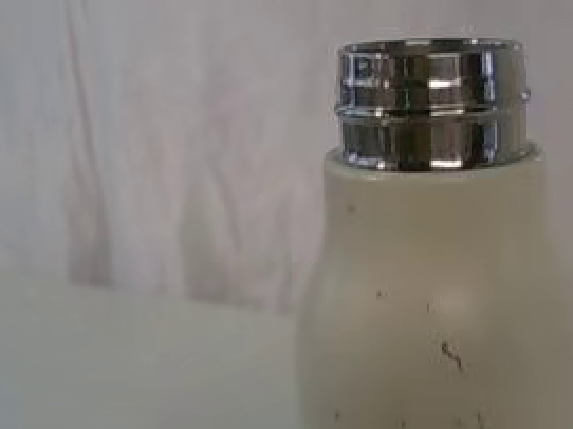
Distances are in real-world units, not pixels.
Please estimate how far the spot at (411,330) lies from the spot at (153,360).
451 millimetres
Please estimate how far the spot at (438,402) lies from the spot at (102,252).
688 millimetres
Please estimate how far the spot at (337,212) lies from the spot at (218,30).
534 millimetres
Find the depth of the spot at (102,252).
818 millimetres
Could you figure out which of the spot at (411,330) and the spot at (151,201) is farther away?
the spot at (151,201)
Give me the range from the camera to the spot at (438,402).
159 millimetres
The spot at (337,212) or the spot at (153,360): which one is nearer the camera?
the spot at (337,212)
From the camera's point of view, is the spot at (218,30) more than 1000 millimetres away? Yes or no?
no
